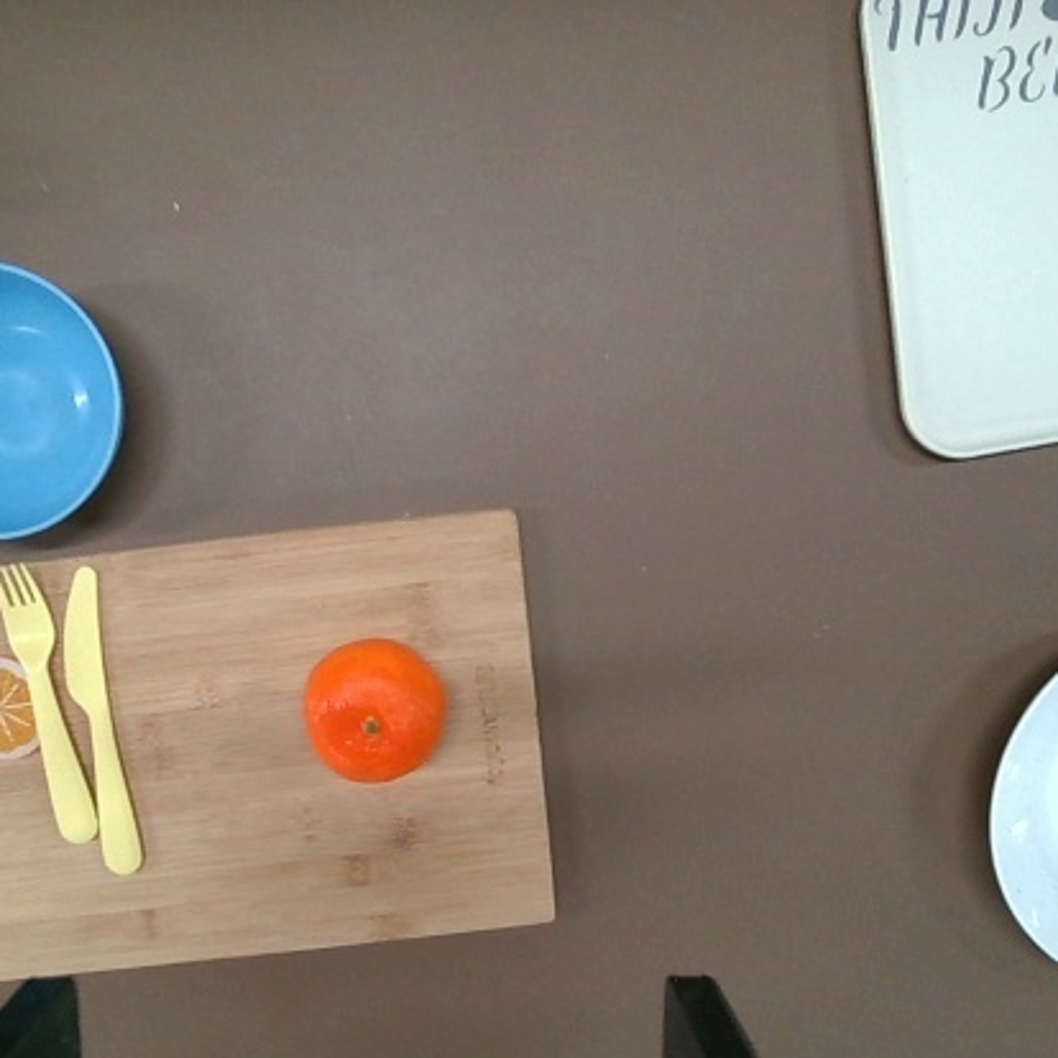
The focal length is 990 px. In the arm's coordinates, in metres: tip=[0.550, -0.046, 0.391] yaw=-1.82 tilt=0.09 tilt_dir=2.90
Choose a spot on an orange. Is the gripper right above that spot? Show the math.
Orange: pixel (374, 701)
Where the gripper would land: (417, 618)
Error right in the picture ≈ -0.021 m
Error up in the picture ≈ -0.031 m
Picture right, in the arm's axes = (cos(yaw), sin(yaw)) = (cos(-1.82), sin(-1.82)) = (-0.247, -0.969)
Picture up, in the arm's axes = (-sin(yaw), cos(yaw)) = (0.969, -0.247)
Move = error right × picture right + error up × picture up = -0.021 × (-0.247, -0.969) + (-0.031) × (0.969, -0.247) = (-0.025, 0.028) m
New position = tip + move = (0.550, -0.046) + (-0.025, 0.028) = (0.525, -0.018) m
Length of the move = √((-0.025)² + 0.028²) = 0.038 m
Lined up (within 0.02 m)? 0.038 ≥ 0.02, so no
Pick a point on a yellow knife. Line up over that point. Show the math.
Yellow knife: pixel (85, 652)
Where the gripper would land: (417, 618)
Error right in the picture ≈ -0.181 m
Error up in the picture ≈ -0.015 m
Picture right, in the arm's axes = (cos(yaw), sin(yaw)) = (cos(-1.82), sin(-1.82)) = (-0.247, -0.969)
Picture up, in the arm's axes = (-sin(yaw), cos(yaw)) = (0.969, -0.247)
Move = error right × picture right + error up × picture up = -0.181 × (-0.247, -0.969) + (-0.015) × (0.969, -0.247) = (0.030, 0.179) m
New position = tip + move = (0.550, -0.046) + (0.030, 0.179) = (0.580, 0.133) m
Length of the move = √(0.030² + 0.179²) = 0.181 m
Already lined up (within 0.02 m)? 0.181 ≥ 0.02, so no
